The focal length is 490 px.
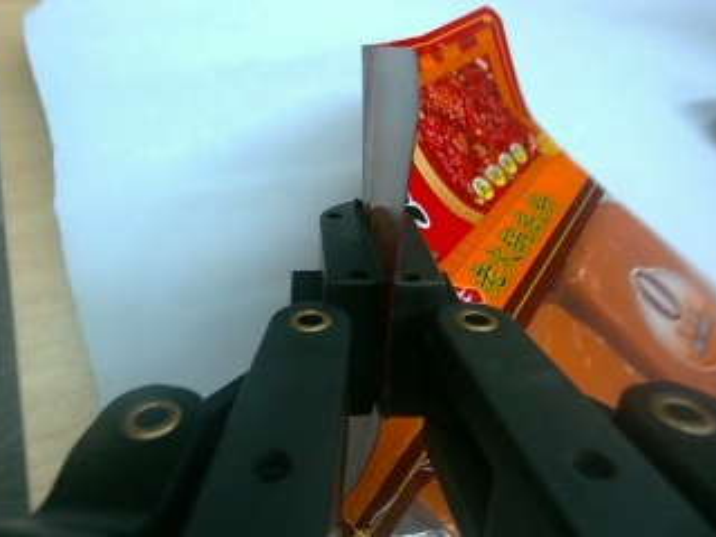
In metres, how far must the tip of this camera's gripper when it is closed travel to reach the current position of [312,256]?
0.07

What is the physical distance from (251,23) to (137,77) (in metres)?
0.07

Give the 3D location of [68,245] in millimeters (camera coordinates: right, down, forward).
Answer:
(-93, -8, 150)

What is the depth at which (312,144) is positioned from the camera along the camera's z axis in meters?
0.20

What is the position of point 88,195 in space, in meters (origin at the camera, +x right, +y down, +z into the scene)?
(-0.093, -0.025, 0.162)

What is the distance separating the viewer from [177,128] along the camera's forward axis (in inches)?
7.41

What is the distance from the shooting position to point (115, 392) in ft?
0.42

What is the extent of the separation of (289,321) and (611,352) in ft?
0.36

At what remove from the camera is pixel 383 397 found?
8.9 cm

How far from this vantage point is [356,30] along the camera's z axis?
0.27 metres

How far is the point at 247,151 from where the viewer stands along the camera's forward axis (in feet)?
0.63

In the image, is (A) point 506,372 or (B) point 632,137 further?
(B) point 632,137

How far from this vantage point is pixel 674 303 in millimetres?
166

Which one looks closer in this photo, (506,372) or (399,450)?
(506,372)

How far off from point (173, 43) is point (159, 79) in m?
0.03

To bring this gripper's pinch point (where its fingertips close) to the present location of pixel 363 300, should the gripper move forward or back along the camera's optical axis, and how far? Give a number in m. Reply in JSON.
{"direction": "back", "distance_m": 0.021}

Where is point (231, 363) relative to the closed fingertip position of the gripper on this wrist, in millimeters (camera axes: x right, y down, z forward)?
(-36, 33, 35)

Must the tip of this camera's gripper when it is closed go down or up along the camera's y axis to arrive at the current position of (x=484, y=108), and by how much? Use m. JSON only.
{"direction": "up", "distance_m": 0.059}

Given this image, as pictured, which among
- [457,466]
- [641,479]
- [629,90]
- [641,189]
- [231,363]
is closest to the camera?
[641,479]

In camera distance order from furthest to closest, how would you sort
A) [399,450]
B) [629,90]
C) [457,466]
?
[629,90] > [399,450] > [457,466]

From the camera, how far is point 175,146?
0.601 ft

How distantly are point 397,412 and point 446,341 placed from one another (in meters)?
0.02

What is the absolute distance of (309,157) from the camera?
0.656ft

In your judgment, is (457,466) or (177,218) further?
(177,218)

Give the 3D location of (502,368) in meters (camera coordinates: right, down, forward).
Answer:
(0.019, 0.013, 0.066)

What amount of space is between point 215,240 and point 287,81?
98 mm

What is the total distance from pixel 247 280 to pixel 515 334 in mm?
104
